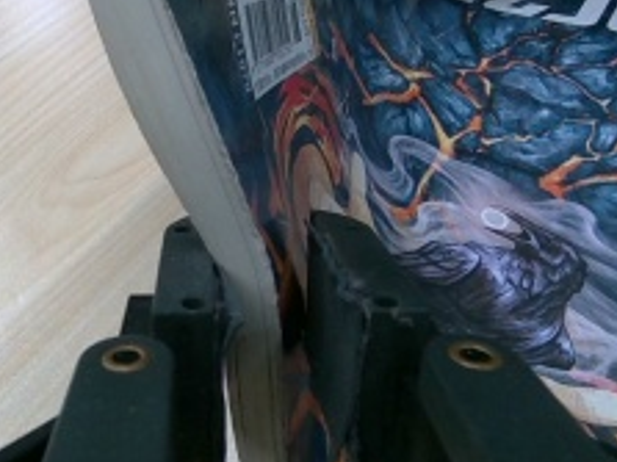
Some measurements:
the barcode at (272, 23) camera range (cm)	10.2
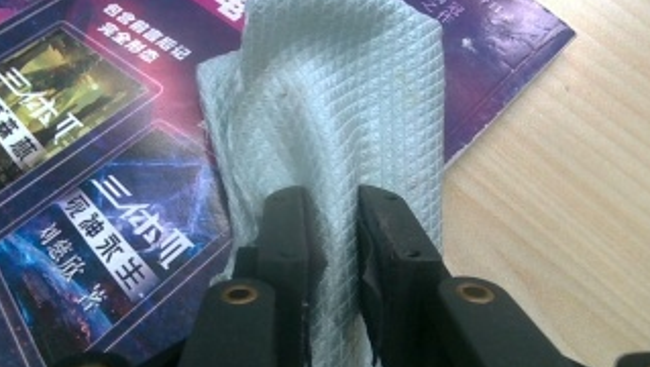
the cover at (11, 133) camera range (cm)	11.5
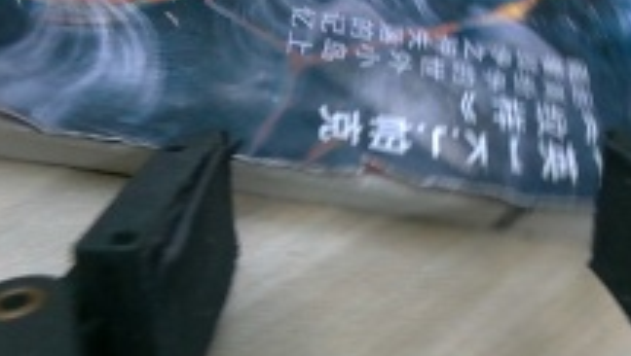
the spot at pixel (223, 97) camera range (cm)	11.2
